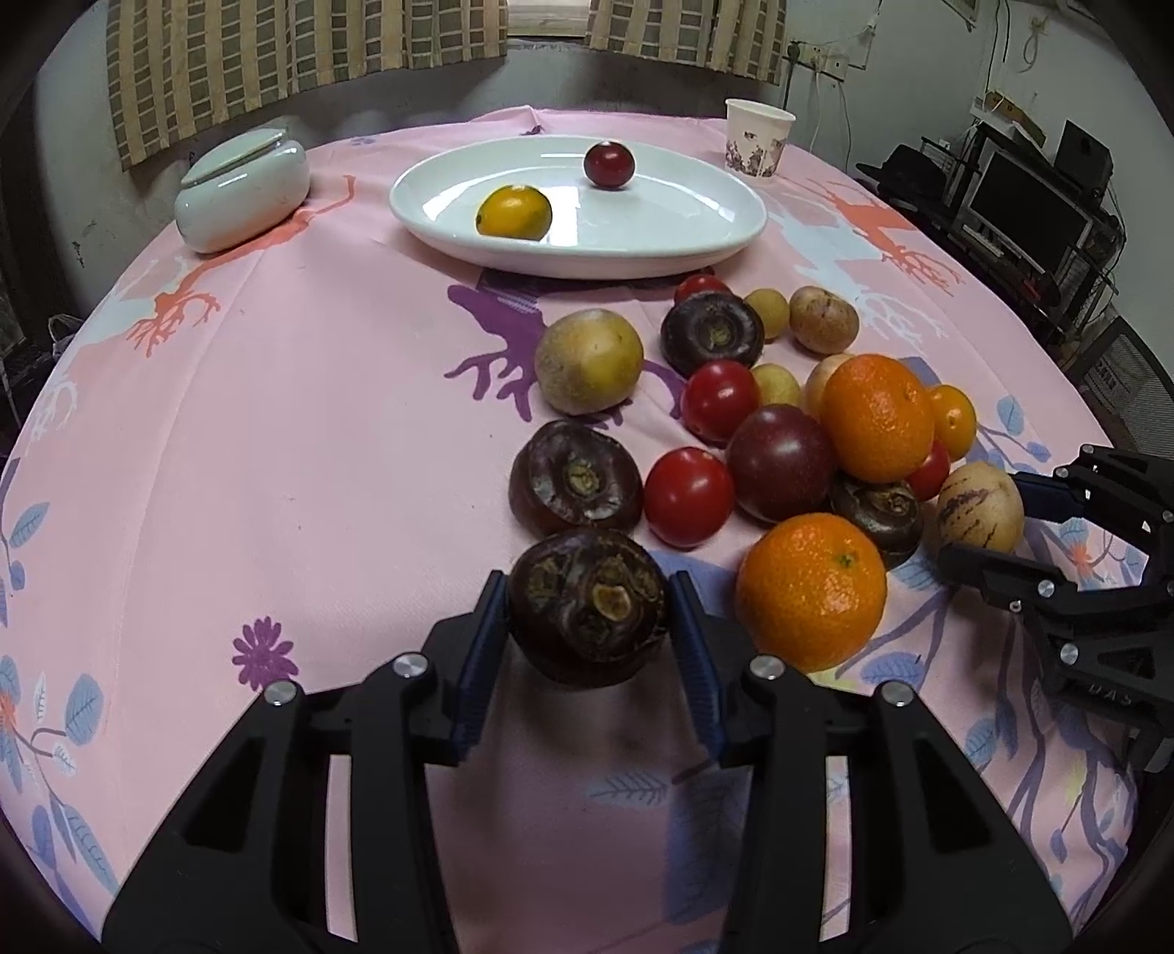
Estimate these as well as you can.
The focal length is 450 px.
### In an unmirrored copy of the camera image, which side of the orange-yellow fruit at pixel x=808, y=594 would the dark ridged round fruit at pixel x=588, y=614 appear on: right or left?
Left

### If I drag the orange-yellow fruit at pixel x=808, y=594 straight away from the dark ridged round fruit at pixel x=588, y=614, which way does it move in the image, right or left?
Right

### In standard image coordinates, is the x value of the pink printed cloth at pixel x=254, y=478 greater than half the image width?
No

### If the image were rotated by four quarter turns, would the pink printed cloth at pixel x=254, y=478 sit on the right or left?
Left

